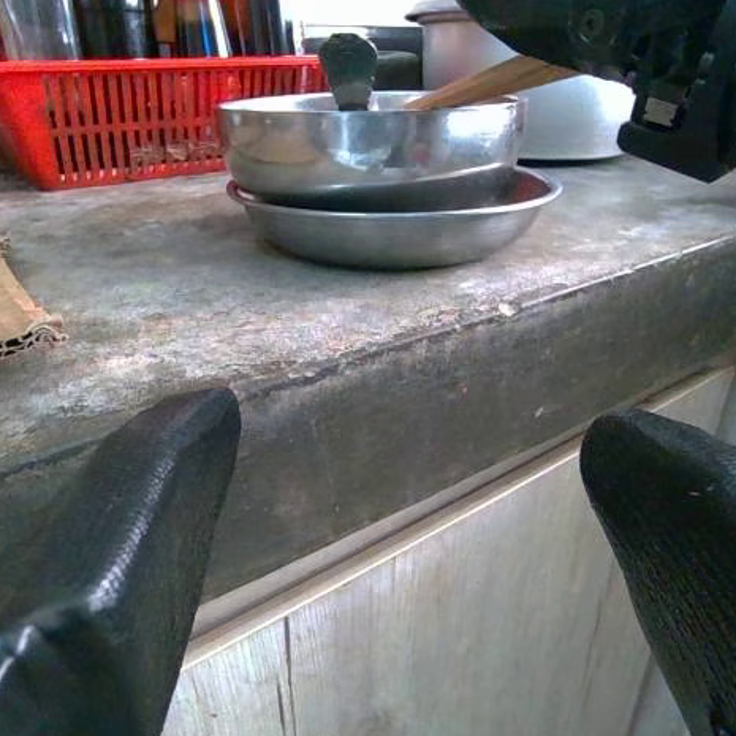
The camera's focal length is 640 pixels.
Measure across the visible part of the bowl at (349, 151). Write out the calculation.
Actual size: about 13.3 cm
Opposite edges: (223, 151), (518, 151)
Size in pixels = 518 - 223 = 295 px
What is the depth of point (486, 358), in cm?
24.5
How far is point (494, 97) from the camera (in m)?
0.276
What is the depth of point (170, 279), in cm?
27.3
